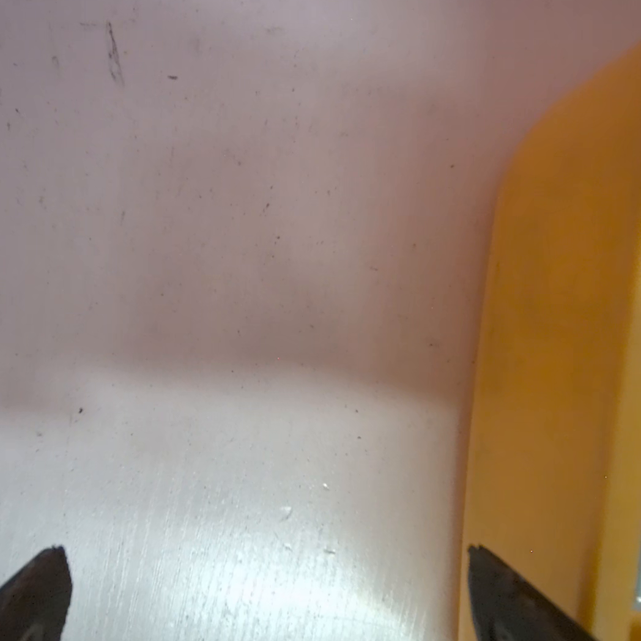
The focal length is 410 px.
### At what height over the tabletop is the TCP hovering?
45 mm.

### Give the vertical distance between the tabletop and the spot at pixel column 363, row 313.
0 mm.

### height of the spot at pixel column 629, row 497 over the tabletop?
69 mm.

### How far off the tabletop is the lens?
134 mm.

